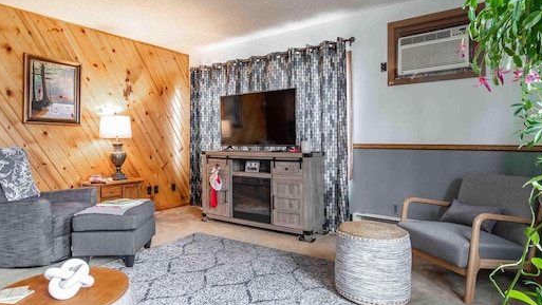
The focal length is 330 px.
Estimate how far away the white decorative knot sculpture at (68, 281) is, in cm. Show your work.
Edges: (47, 289), (90, 269)
Physical size ≈ 21.8 cm
Size in the image = √((90 - 47)² + (289 - 269)²) = 47 px
Distance from the camera = focal length · physical size / size in the image = 330 · 21.8 / 47 = 153.1 cm
